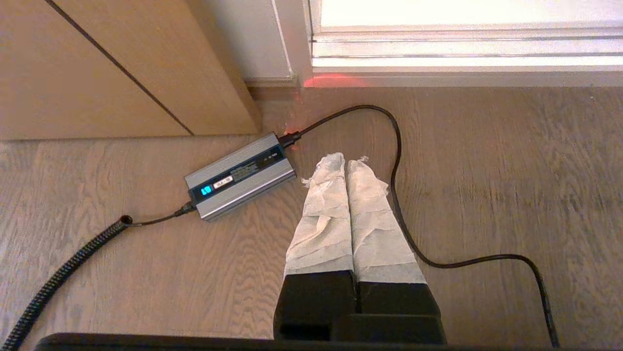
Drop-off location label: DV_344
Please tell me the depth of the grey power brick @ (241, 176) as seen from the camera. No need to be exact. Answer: Maybe 69 cm.
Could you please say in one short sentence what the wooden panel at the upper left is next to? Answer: The wooden panel is next to a grey metal box with cables.
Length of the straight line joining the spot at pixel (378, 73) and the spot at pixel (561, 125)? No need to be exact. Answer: The distance is about 43 cm.
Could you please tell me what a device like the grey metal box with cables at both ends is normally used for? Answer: Supplying or charging electrical power
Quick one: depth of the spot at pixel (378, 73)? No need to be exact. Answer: 74 cm from the camera.
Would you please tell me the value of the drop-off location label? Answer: The drop-off location label is DV_344.
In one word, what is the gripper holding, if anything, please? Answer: Nothing
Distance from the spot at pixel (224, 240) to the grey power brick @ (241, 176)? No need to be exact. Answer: About 15 cm, straight-line.
